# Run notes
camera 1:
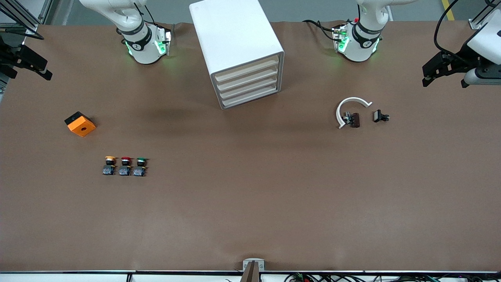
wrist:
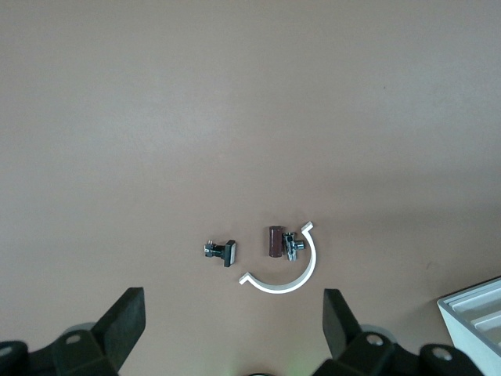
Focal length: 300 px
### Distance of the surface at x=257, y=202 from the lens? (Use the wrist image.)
25.2 inches.

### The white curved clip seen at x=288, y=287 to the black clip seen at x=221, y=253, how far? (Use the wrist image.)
6.3 inches.

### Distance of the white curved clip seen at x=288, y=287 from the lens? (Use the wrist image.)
25.5 inches.

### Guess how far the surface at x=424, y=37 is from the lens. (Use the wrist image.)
22.6 inches.

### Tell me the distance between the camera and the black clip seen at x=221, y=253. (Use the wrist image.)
25.3 inches.

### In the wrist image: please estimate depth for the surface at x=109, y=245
26.4 inches.

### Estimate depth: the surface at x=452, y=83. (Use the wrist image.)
23.0 inches.

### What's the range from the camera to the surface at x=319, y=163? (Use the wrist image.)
24.5 inches.

